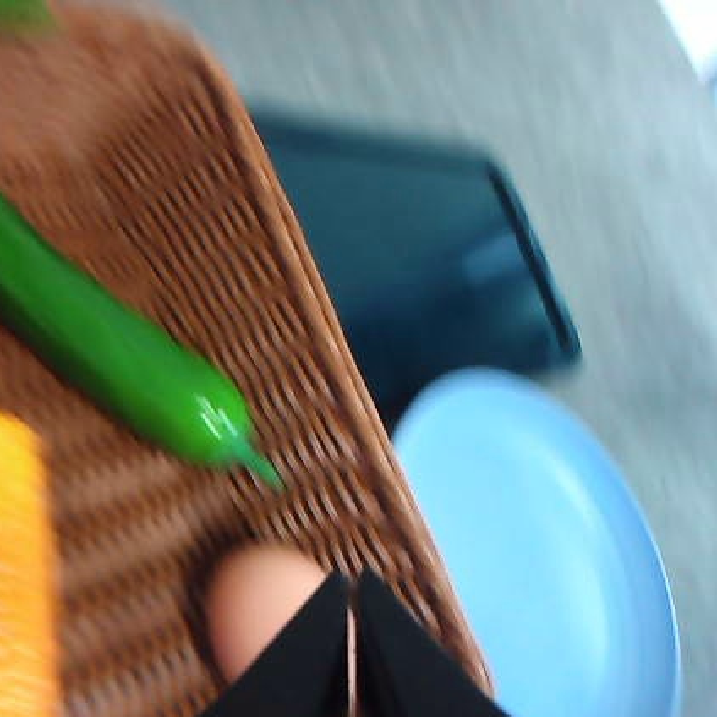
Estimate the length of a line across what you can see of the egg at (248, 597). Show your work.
Actual size ≈ 3.8 cm
Opposite edges: (209, 643), (291, 550)
Size in the image = √((291 - 209)² + (643 - 550)²) = 124 px
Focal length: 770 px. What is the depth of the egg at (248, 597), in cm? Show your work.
Distance from the camera = focal length × actual size / size in the image = 770 × 3.8 / 124 = 23.6 cm
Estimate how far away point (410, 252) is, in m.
0.422
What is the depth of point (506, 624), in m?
0.361
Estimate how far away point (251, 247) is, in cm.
27.7
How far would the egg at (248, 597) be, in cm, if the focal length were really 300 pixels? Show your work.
Distance from the camera = focal length × actual size / size in the image = 300 × 3.8 / 124 = 9.2 cm
